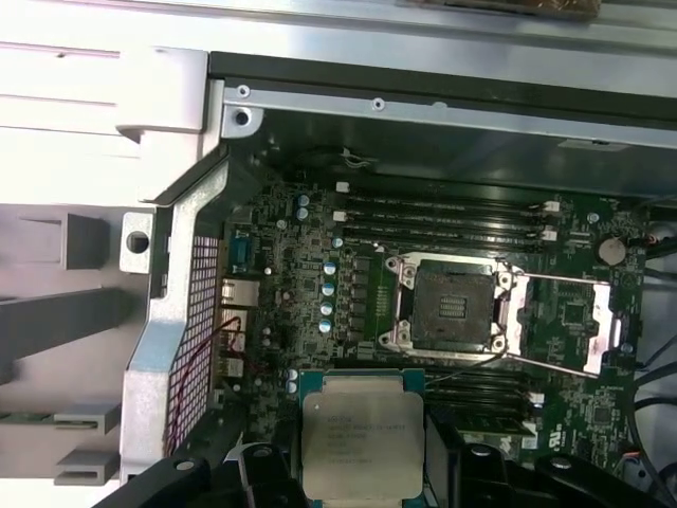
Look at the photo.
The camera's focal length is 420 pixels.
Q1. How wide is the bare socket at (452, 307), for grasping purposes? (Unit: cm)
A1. Approx. 6.8 cm

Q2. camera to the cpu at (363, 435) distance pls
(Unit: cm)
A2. Approx. 14.7 cm

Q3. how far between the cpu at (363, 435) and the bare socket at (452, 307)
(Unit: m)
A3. Approx. 0.178 m

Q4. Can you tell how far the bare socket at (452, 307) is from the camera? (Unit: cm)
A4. Approx. 30.6 cm

